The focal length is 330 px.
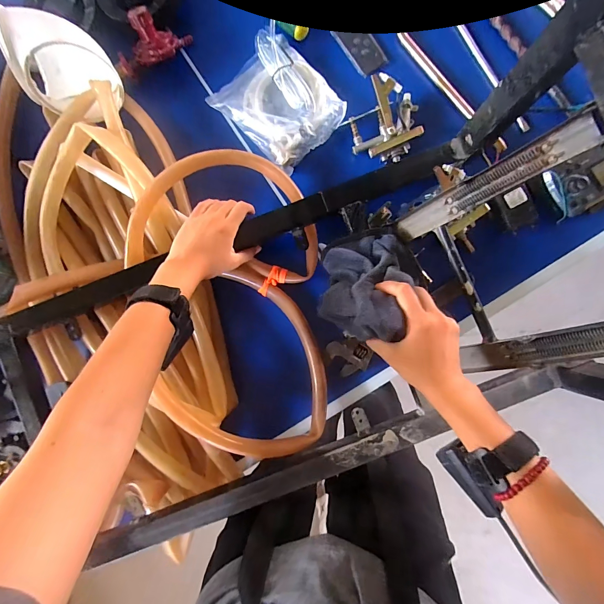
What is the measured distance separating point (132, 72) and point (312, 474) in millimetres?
637

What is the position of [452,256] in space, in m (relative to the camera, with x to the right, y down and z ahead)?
(0.175, -0.053, 0.384)

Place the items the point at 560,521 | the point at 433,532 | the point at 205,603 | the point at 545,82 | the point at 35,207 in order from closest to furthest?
the point at 560,521 → the point at 545,82 → the point at 205,603 → the point at 433,532 → the point at 35,207

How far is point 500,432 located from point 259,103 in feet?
1.709

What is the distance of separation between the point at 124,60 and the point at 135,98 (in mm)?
49

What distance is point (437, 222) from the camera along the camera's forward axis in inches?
15.56

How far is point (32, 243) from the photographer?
0.470m

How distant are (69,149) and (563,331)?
63.6 centimetres

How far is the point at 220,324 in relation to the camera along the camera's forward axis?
0.510m

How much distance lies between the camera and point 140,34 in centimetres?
47.1

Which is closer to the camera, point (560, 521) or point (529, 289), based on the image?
point (560, 521)

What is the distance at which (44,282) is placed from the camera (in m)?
0.464

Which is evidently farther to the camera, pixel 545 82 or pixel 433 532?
pixel 433 532

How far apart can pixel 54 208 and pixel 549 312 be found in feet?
2.488

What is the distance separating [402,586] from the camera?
332 millimetres

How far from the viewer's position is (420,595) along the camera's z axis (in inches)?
13.11

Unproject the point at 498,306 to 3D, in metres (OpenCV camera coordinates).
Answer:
(0.290, 0.007, 0.486)

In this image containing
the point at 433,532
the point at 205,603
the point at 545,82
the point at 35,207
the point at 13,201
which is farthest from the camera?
the point at 13,201

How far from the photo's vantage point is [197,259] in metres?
0.396

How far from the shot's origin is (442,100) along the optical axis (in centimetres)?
47.5

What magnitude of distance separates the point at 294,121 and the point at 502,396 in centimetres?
46.5

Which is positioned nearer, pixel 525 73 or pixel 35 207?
pixel 525 73

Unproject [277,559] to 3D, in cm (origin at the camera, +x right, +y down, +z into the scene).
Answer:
(-2.6, 27.5, 35.3)
